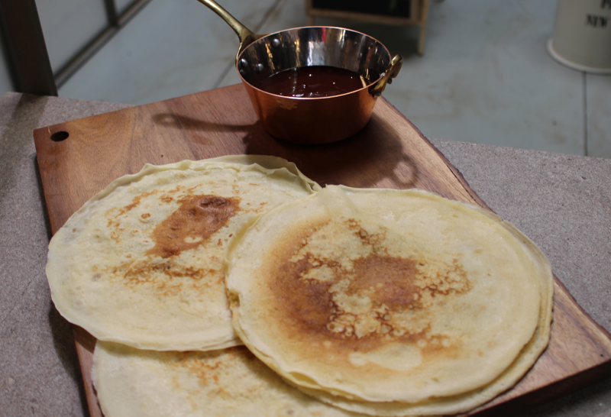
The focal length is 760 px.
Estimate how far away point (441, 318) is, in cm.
59.0
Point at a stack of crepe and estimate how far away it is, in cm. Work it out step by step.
Pixel: (295, 294)
Opposite edges: (46, 271), (551, 313)
Apparent size = sqrt((551 - 46)**2 + (313 - 271)**2) = 507 px
Physical size ~ 40.7 cm
Distance = focal length * physical size / apparent size = 760 * 40.7 / 507 = 61.0 cm
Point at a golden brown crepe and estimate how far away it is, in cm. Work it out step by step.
Pixel: (391, 299)
Opposite edges: (226, 276), (549, 319)
Apparent size = sqrt((549 - 226)**2 + (319 - 276)**2) = 326 px
Physical size ~ 25.9 cm
Distance = focal length * physical size / apparent size = 760 * 25.9 / 326 = 60.4 cm
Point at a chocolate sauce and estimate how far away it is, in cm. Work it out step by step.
Pixel: (311, 82)
Opposite edges: (256, 85), (360, 80)
Apparent size = sqrt((360 - 256)**2 + (85 - 80)**2) = 104 px
Physical size ~ 10.7 cm
Distance = focal length * physical size / apparent size = 760 * 10.7 / 104 = 78.2 cm
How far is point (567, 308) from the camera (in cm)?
61.3
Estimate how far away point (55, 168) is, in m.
0.775
